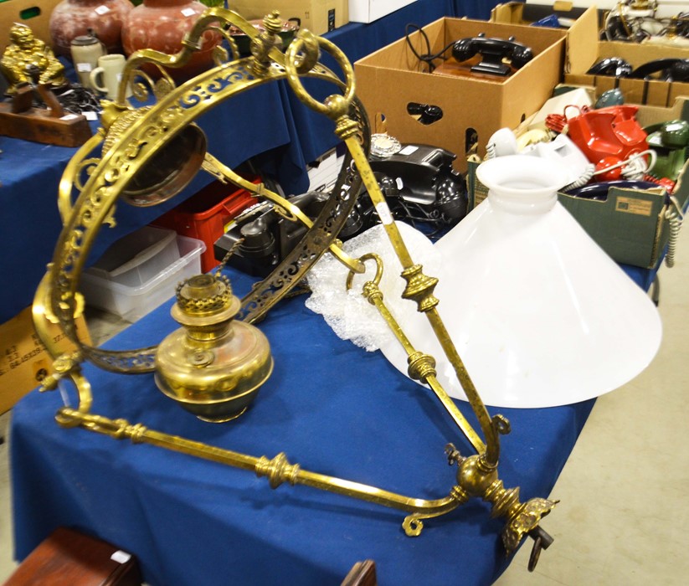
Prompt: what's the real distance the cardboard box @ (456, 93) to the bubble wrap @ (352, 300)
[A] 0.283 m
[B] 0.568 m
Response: B

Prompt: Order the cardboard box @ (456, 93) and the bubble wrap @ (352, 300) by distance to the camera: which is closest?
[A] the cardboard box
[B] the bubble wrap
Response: B

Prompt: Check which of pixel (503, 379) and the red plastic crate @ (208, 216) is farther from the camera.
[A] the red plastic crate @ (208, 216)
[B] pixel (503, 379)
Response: A

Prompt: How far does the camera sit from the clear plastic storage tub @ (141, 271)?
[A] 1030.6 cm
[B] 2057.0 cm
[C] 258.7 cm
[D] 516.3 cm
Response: C

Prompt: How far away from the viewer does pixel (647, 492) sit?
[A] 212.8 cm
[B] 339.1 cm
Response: A

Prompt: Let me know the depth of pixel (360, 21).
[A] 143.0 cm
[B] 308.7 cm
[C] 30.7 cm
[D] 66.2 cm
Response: B

